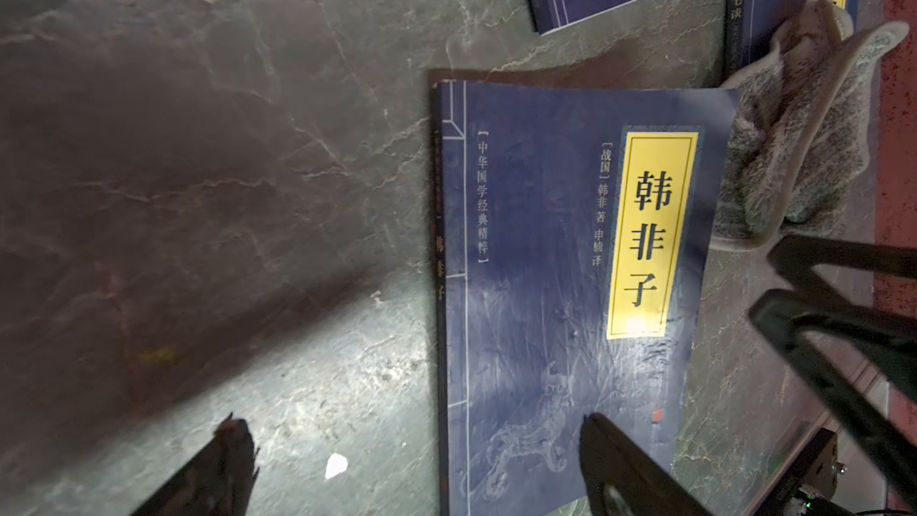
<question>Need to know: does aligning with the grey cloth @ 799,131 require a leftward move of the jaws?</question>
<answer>no</answer>
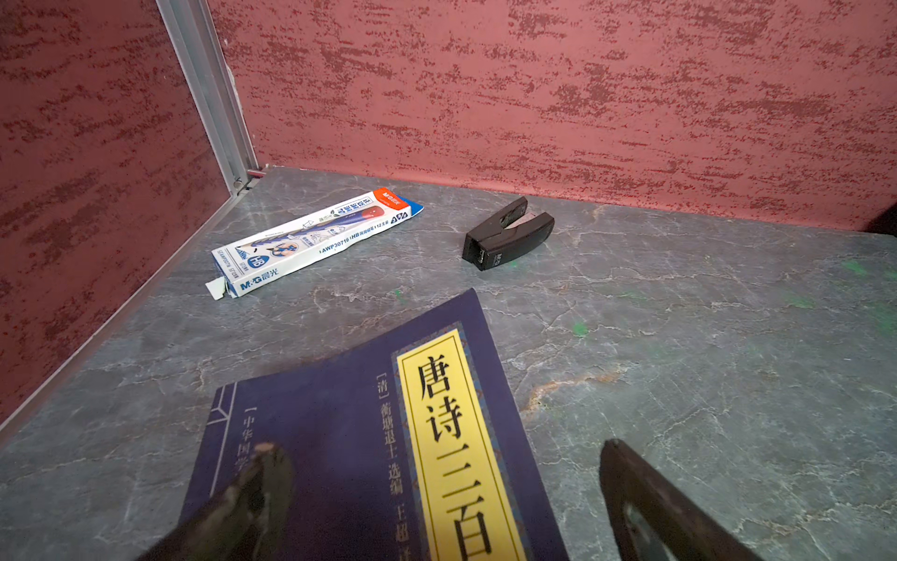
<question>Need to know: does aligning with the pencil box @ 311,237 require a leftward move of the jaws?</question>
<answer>yes</answer>
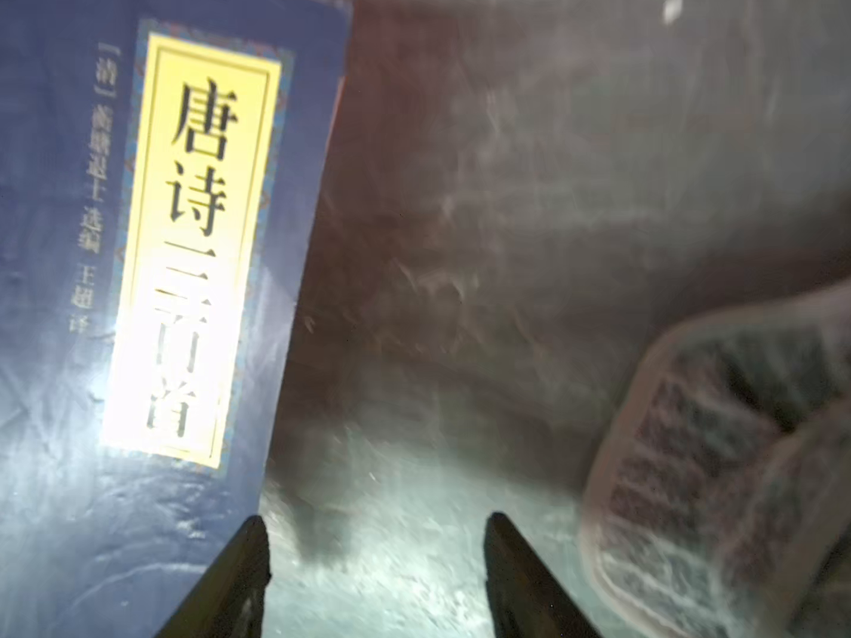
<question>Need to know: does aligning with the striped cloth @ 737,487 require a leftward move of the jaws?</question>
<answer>no</answer>
